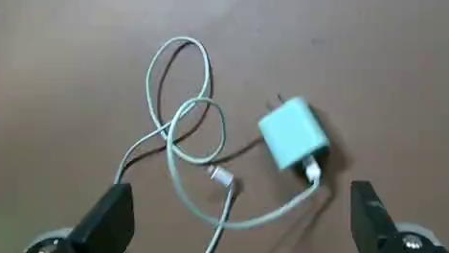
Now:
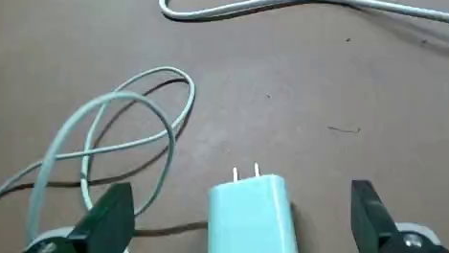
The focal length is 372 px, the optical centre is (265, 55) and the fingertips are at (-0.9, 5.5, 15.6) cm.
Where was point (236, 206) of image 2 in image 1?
[279, 127]
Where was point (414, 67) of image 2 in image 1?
out of view
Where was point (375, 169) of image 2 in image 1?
[357, 65]
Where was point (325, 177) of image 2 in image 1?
[324, 81]
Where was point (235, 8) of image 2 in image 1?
out of view
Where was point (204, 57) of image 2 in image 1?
[191, 14]
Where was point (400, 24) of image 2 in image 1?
out of view
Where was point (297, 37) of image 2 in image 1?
out of view
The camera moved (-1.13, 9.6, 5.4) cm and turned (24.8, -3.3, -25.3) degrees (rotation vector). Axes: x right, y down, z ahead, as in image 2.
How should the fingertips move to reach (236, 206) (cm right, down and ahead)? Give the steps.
In image 1: (279, 127)
Lens distortion: small
Corrected for the turn = (279, 127) rotated by (-24.8, 3.3, 25.3) degrees = (226, 321)
Shift in y = 321 - 206 = 115 px
Pixels from centre = 321 - 55 = 266 px
Depth = (focal length * move down - pixels from centre * move ahead) / shift = (372 * 9.6 - 266 * 5.4) / 115 = (3571.2 - 1436.4) / 115 = 2134.8 / 115 = 18.6 cm
Right of the camera = (x - centre x) * depth / focal length = (236 - 265) * 18.6 / 372 = -1.5 cm
Down from the camera = (y - centre y) * depth / focal length = (206 - 55) * 18.6 / 372 = 7.6 cm
From the fingertips = (right, down, depth) - fingertips = (-1.5, 7.6, 18.6) - (-0.9, 5.5, 15.6) = (-0.6, 2.1, 3.0) cm
Between the fingers? no
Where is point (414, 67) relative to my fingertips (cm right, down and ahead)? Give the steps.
In image 1: out of view, so can't triangulate
Depth by eye: about 26.0 cm
Right of the camera = (x - centre x) * depth / focal length = (414 - 265) * 26.0 / 372 = 10.4 cm
Down from the camera = (y - centre y) * depth / focal length = (67 - 55) * 26.0 / 372 = 0.8 cm
From the fingertips = (right, down, depth) - fingertips = (10.4, 0.8, 26.0) - (-0.9, 5.5, 15.6) = (11.3, -4.7, 10.4) cm
Between the fingers? no
